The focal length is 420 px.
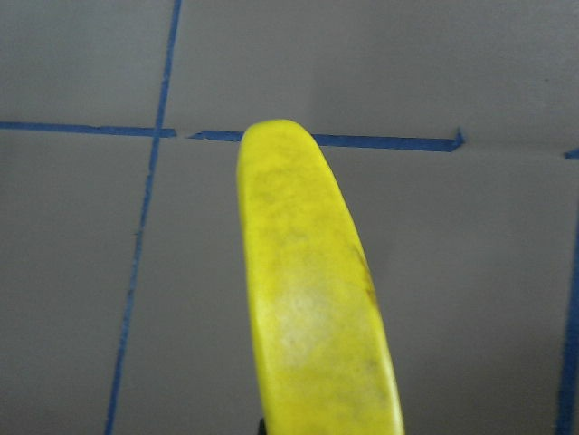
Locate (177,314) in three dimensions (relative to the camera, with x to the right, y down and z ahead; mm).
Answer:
(-113, 98, 421)

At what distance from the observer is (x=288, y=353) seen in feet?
0.361

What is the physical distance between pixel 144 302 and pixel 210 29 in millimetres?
295

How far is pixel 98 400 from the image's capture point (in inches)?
17.80

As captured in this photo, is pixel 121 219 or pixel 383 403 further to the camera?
pixel 121 219

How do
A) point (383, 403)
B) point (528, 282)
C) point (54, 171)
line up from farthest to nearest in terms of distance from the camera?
point (54, 171) → point (528, 282) → point (383, 403)

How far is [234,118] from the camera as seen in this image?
1.365ft

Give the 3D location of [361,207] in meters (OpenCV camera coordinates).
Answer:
(0.060, -0.008, 0.353)

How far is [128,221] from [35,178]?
174 mm

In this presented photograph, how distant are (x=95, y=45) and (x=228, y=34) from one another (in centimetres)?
19.6

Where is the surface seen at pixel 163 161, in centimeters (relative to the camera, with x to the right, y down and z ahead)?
(-13.7, -5.8, 44.9)

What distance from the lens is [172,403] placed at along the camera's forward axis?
1.352ft

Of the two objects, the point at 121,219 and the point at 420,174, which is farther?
the point at 121,219

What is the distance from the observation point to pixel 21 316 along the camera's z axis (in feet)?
1.700

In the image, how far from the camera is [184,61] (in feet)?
1.479

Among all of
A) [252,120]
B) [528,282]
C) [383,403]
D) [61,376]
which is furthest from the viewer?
[61,376]

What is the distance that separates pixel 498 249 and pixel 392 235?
7.8cm

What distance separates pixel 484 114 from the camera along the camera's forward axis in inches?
12.61

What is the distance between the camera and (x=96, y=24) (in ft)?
1.694

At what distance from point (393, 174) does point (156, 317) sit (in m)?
0.277

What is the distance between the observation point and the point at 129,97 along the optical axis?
1.571 feet

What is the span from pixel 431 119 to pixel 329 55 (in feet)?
0.366

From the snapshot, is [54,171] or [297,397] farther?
[54,171]
